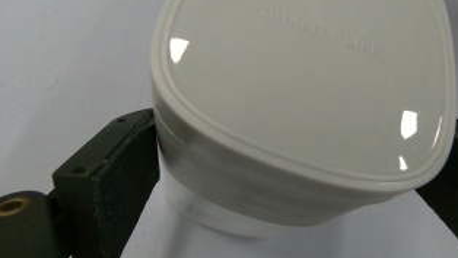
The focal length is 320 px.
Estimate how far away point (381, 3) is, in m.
0.082
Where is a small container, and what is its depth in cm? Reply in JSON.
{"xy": [304, 66], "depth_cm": 7.2}
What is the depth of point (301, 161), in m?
0.065
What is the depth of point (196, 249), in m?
0.157
